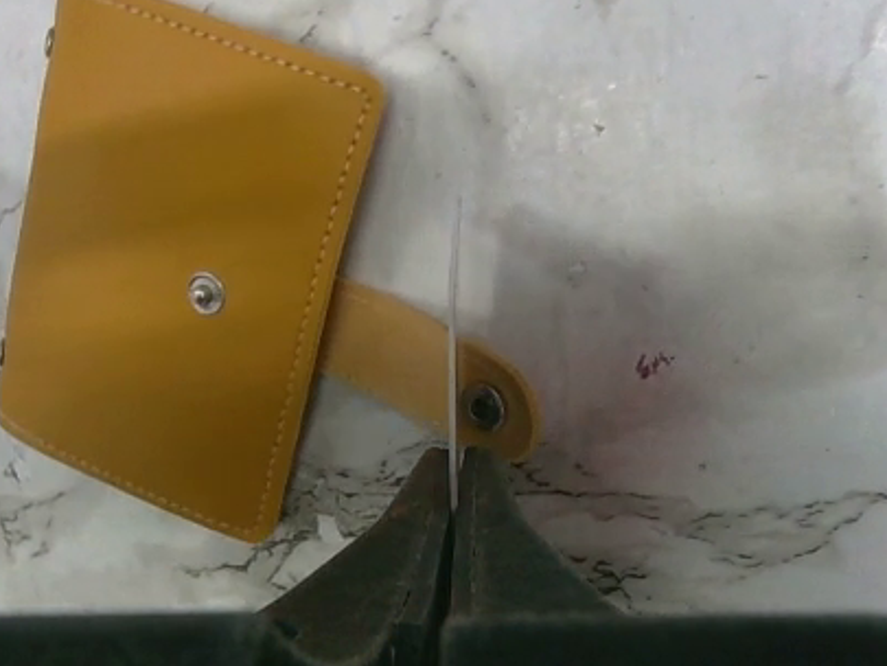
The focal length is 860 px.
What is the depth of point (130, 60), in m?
0.172
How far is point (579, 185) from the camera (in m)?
0.159
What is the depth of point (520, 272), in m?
0.166
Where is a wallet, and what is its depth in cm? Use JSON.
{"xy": [178, 309], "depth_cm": 18.1}
